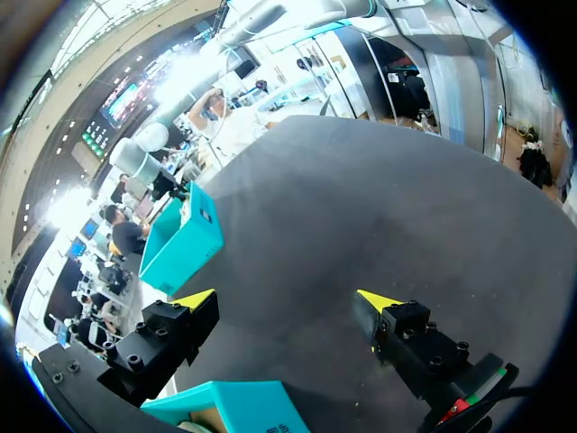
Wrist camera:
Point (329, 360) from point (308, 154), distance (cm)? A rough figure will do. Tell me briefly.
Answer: Close to 59 cm.
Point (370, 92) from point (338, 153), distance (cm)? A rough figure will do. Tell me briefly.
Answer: Close to 175 cm.
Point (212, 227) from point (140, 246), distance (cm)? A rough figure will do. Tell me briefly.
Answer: Close to 159 cm.
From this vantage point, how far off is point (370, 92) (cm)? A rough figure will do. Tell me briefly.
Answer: About 157 cm from the camera.
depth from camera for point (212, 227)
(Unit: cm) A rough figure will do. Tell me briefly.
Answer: Maybe 57 cm.
